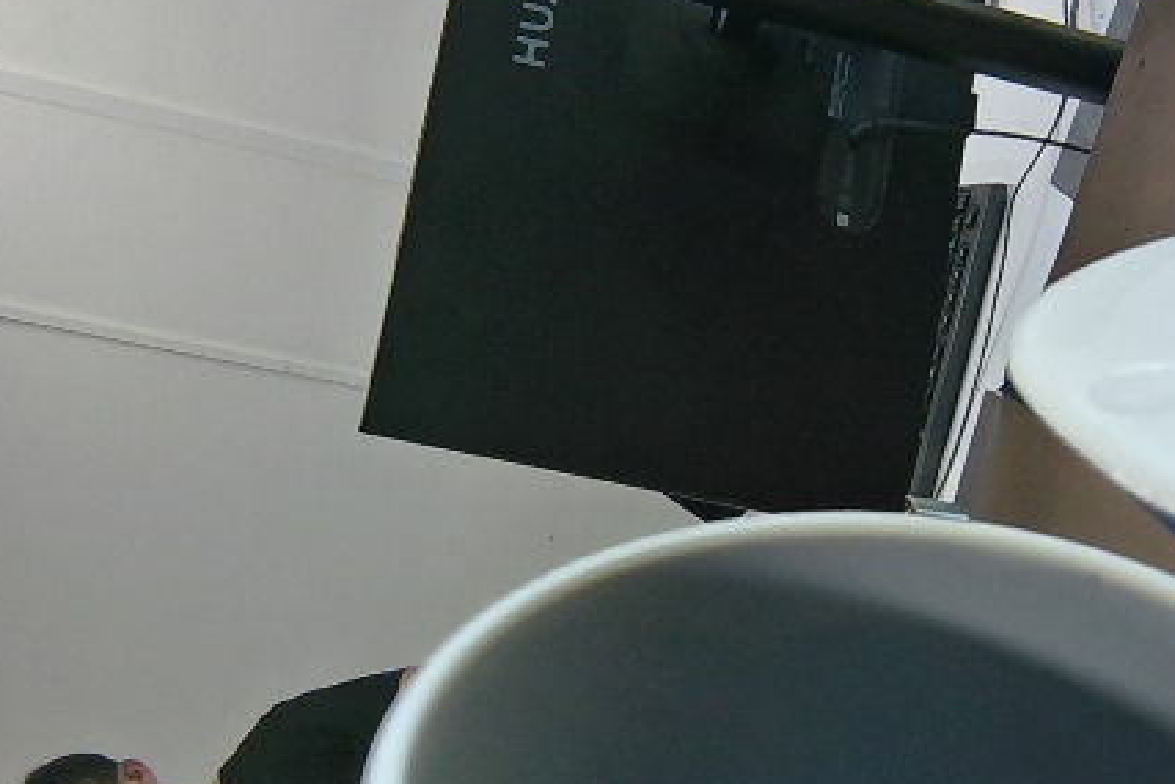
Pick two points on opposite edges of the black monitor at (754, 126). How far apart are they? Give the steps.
Real span ≈ 31.4 cm
Edges: (436, 70), (959, 162)
Span in pixels = sqrt((959 - 436)^2 + (162 - 70)^2) = 531 px
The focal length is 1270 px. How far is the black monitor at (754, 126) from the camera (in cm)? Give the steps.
Distance from the camera = focal length * real span / span in pixels = 1270 * 31.4 / 531 = 75.1 cm
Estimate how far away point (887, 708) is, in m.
0.143
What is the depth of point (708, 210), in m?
0.733
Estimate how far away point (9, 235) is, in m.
2.448
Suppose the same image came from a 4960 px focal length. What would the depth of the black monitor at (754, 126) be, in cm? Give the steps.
Distance from the camera = focal length * real span / span in pixels = 4960 * 31.4 / 531 = 293.3 cm
